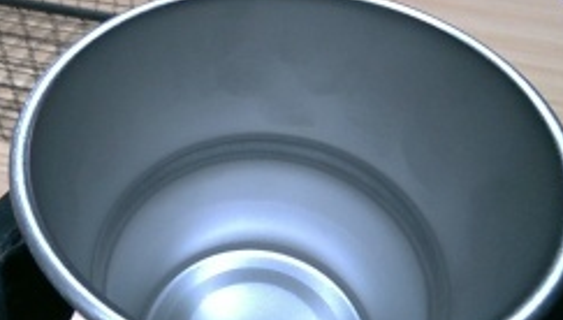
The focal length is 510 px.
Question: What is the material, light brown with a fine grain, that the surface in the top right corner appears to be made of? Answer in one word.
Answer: Wood

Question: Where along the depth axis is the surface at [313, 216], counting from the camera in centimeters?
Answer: 11.9

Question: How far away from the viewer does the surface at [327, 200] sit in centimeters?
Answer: 11.6

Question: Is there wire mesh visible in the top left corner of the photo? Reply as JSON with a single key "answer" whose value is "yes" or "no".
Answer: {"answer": "yes"}

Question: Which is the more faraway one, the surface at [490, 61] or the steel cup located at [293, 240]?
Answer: steel cup located at [293, 240]

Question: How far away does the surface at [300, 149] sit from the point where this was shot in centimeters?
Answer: 11.1

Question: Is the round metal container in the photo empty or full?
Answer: Empty, with its bottom visible

